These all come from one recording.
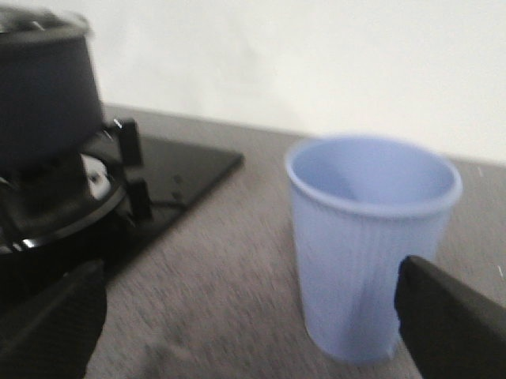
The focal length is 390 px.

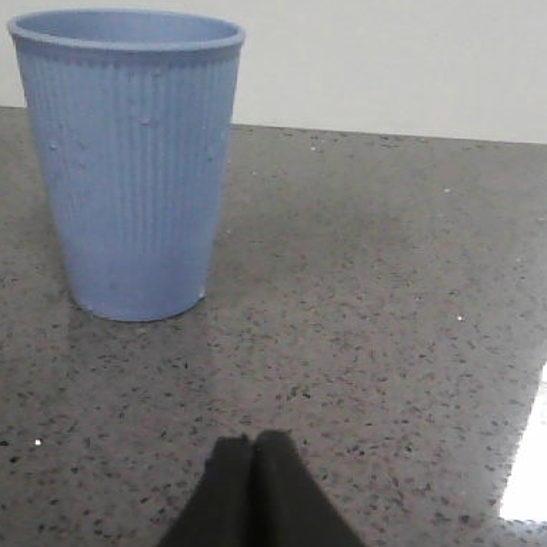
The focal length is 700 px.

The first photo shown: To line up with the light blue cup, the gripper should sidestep right.
